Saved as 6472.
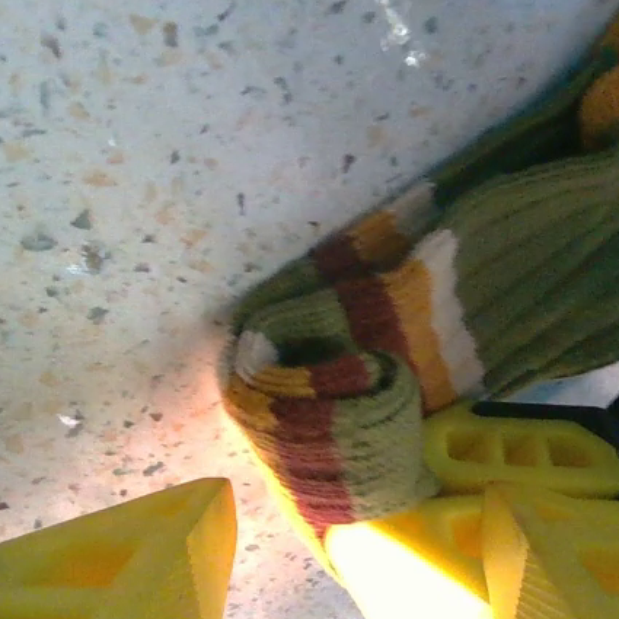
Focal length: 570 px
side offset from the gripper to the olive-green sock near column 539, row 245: 4 centimetres to the right.
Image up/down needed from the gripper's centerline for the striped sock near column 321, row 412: Up.
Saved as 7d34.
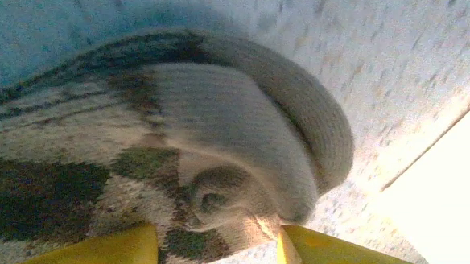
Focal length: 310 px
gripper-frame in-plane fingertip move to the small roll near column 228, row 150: 0 centimetres to the right, then 3 centimetres up.
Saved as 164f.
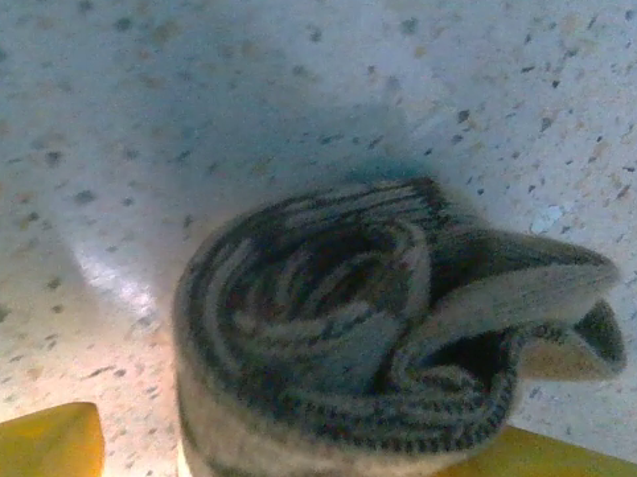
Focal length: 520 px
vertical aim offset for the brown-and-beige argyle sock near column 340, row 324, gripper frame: 3 centimetres up.
